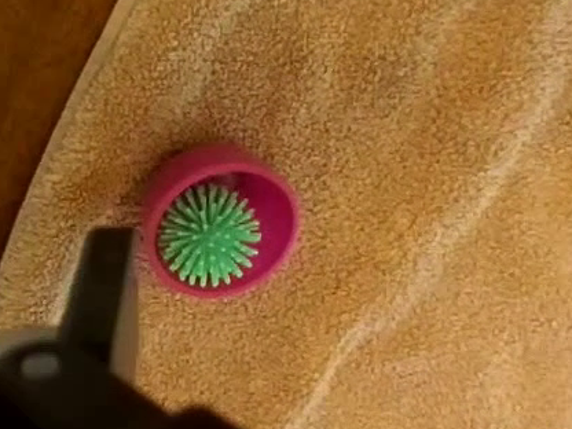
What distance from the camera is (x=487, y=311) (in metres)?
0.490

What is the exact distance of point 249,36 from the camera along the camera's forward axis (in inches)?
14.39

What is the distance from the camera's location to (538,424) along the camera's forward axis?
0.550 m

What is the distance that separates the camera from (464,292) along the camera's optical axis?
47.8 cm

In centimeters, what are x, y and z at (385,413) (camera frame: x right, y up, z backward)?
(4.8, -9.6, -50.6)

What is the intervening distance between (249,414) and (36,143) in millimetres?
175

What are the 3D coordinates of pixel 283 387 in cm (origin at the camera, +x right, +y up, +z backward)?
(-0.2, -7.8, -47.1)

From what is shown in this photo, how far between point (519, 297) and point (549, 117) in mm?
97

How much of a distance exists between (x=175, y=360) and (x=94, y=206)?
0.324 ft

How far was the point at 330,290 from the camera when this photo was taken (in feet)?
1.476

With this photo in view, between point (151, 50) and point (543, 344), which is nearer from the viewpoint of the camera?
point (151, 50)

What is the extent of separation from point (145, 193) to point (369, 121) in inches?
3.71

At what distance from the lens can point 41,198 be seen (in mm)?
366

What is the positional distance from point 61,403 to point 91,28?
26.0 cm

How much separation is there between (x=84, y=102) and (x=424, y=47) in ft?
0.438

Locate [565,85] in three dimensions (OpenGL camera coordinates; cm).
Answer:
(11.8, 5.5, -43.1)

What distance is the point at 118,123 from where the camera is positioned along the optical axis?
1.170 feet

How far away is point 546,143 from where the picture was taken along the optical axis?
445mm

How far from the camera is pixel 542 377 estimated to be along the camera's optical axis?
0.529m
